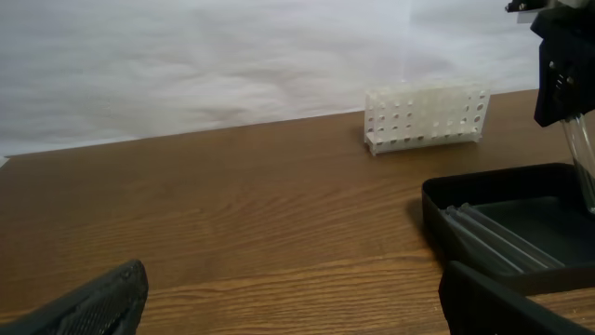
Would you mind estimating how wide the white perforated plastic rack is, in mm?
97 mm
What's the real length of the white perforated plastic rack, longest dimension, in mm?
185 mm
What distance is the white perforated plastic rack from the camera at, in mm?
451 mm
